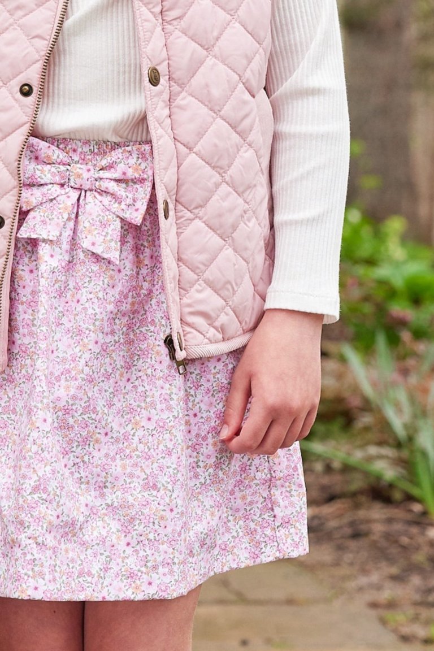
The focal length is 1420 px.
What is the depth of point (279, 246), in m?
1.44
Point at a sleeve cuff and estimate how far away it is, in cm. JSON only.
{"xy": [304, 304], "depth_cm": 140.3}
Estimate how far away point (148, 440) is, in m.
1.39
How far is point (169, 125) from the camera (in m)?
1.35
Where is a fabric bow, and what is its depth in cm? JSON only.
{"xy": [84, 197], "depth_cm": 137.3}
